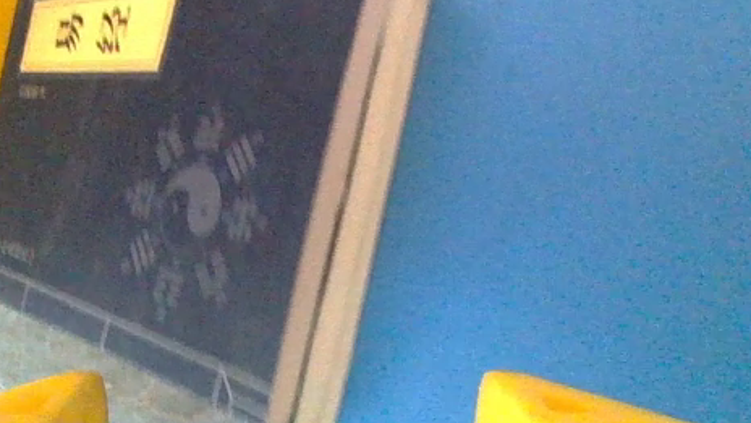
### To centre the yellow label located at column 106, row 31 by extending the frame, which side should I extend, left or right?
left

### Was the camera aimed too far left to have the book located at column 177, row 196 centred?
no

